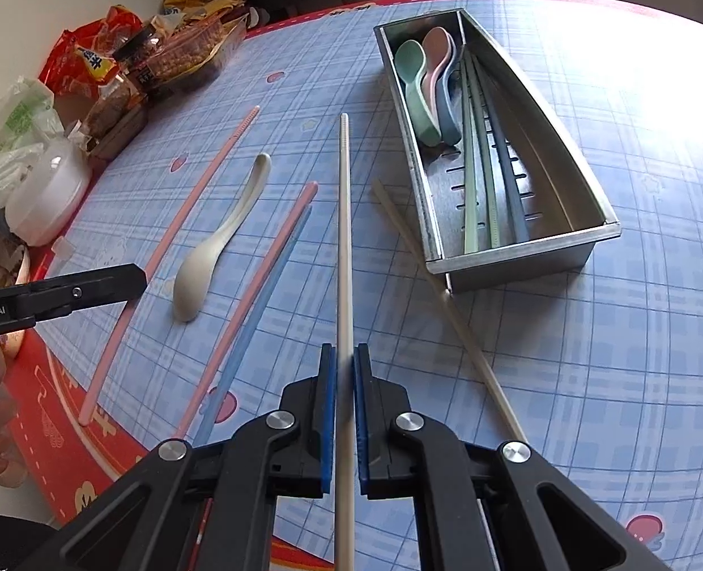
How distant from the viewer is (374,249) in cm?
21.3

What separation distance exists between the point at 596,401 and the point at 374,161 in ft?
0.706

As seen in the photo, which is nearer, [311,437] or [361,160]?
[311,437]

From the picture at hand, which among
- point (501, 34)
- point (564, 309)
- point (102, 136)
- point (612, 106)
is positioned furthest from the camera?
point (102, 136)

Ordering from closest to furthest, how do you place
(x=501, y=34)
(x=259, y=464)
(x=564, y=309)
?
(x=259, y=464) → (x=564, y=309) → (x=501, y=34)

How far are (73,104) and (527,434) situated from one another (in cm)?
96.5

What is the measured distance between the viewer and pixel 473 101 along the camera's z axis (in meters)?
0.238

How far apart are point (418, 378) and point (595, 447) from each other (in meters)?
0.100

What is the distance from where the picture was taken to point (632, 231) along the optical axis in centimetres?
15.7

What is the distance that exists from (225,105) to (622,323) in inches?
18.28

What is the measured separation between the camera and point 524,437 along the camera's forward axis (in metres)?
0.137

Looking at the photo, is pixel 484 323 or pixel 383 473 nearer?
pixel 383 473

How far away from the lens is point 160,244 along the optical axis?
0.948ft

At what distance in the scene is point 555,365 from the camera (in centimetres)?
14.9

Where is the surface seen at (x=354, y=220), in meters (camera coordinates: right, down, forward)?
(0.002, -0.043, 0.229)

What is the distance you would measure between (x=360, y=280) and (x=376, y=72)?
0.233m

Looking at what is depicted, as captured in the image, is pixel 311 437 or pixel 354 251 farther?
pixel 354 251

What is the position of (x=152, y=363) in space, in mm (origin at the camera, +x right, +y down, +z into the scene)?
(-153, 62, 234)

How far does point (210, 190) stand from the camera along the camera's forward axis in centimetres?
30.4

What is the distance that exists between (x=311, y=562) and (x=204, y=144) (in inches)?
15.84

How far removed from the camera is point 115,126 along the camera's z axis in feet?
1.382

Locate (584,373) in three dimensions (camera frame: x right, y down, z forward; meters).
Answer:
(0.115, 0.045, 0.141)

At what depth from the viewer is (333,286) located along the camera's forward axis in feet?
0.693
